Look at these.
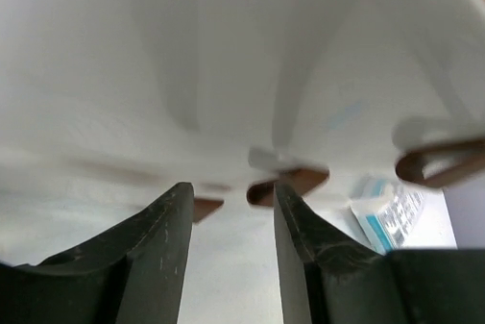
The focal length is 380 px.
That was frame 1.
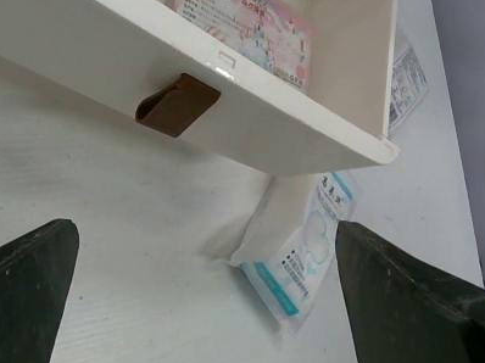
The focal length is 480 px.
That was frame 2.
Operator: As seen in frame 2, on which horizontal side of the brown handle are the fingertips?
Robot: right
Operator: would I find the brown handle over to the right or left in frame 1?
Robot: right
